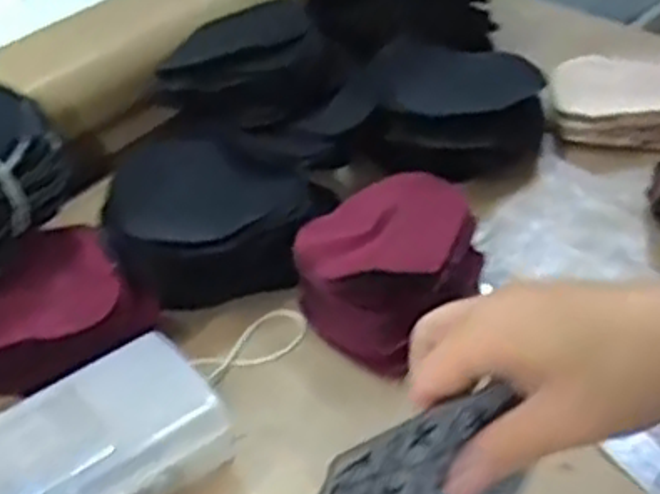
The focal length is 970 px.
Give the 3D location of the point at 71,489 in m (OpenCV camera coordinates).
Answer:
(-0.115, 0.108, 0.437)

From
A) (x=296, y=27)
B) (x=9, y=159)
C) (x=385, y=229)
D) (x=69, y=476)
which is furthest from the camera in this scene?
(x=296, y=27)

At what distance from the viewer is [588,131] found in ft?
2.190

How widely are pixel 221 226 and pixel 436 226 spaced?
0.123 meters

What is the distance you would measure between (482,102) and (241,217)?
0.627 feet

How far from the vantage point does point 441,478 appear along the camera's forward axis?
375 mm

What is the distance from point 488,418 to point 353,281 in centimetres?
18.1

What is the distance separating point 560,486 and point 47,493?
0.238 meters

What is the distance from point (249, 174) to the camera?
23.25 inches

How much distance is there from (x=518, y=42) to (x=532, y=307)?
0.458m

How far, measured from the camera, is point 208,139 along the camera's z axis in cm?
61.3

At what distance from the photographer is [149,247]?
0.554 metres

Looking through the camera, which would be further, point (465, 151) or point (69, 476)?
point (465, 151)

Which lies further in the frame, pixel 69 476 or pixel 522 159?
pixel 522 159

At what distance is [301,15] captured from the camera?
0.642m

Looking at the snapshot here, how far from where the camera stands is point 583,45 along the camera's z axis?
0.784 metres

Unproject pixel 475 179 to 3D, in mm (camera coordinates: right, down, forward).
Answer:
(100, -46, 663)

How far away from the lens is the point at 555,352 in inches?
13.63

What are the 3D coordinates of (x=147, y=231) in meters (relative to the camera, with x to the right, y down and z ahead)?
(-0.103, -0.009, 0.557)

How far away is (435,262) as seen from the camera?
0.531 meters

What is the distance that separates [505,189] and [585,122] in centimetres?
7.4

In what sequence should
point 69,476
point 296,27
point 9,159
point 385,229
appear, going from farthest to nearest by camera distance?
point 296,27, point 385,229, point 9,159, point 69,476

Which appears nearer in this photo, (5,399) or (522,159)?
(5,399)
